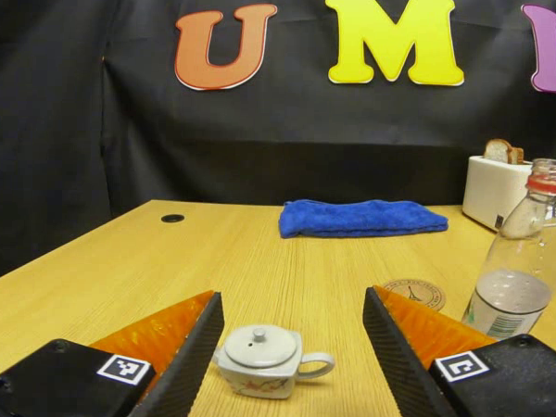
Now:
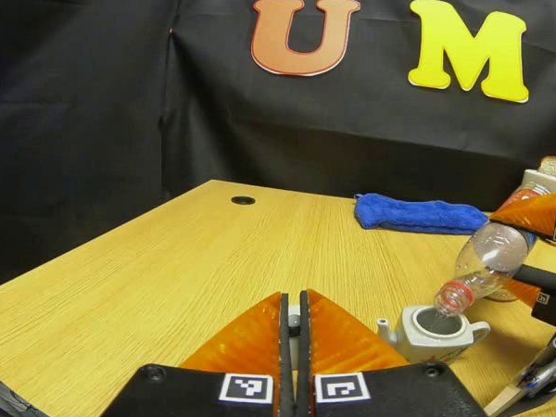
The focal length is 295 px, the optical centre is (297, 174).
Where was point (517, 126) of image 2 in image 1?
[454, 111]
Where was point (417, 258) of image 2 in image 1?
[328, 266]
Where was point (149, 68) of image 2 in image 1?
[86, 97]
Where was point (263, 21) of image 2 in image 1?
[185, 39]
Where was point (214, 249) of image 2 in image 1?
[125, 268]
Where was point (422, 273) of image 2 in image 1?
[324, 283]
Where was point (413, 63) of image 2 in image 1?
[333, 60]
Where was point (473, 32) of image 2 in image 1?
[395, 19]
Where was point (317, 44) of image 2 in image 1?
[236, 54]
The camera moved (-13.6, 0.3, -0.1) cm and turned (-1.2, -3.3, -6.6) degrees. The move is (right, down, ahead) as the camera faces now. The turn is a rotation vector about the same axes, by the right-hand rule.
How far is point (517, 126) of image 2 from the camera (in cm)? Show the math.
Same point in image 1: (454, 111)
Lens distortion: too large to triangulate
Depth ≈ 60.7 cm
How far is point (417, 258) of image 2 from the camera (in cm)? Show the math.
Same point in image 1: (328, 266)
Lens distortion: too large to triangulate
Depth ≈ 42.5 cm
